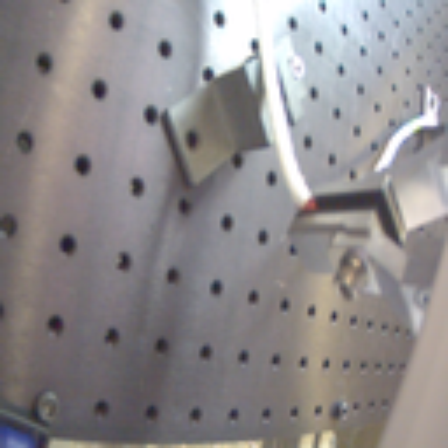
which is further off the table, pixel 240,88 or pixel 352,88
Pixel 240,88.

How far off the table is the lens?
5.8in.

